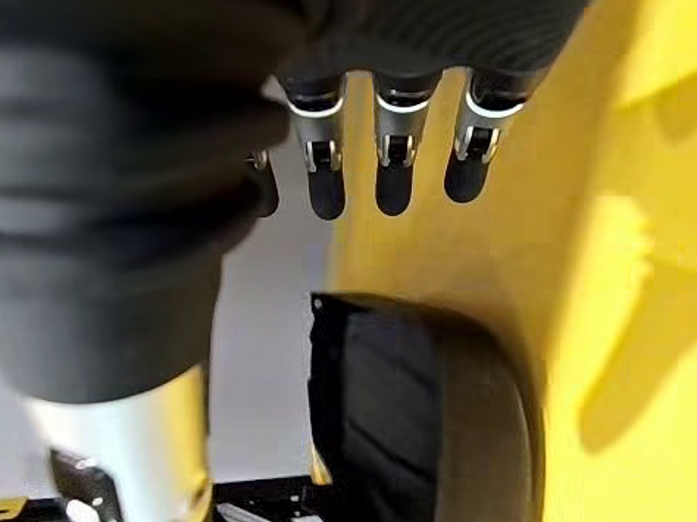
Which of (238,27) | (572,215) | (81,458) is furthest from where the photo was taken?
(572,215)

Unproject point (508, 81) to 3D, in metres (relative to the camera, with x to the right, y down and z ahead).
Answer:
(0.035, -0.040, 0.105)

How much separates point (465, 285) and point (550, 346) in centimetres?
7.5

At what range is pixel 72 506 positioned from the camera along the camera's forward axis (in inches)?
3.39

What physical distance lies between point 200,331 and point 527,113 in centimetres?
16.4

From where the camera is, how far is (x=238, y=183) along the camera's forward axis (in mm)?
64

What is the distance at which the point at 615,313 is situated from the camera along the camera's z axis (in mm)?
148

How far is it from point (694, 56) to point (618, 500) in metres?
0.137

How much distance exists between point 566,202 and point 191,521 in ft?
0.502

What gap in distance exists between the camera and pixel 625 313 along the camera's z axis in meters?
0.144

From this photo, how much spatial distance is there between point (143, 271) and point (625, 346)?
5.70 inches

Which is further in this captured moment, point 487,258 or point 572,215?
point 487,258

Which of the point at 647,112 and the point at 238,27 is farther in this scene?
the point at 647,112

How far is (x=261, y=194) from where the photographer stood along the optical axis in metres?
0.070

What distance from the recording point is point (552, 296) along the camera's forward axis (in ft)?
0.584

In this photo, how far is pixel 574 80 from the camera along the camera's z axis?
0.161 m

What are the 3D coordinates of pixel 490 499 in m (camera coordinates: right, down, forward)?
(0.056, 0.094, 0.177)

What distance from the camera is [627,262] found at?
0.142 meters

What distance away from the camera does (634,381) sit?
0.141 meters

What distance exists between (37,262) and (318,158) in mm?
123

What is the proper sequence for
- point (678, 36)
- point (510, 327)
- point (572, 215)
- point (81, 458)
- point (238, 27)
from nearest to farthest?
point (238, 27) < point (81, 458) < point (678, 36) < point (572, 215) < point (510, 327)

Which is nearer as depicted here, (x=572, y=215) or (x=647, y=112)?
(x=647, y=112)

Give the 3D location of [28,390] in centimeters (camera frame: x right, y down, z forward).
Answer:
(-4.6, 1.9, 6.9)
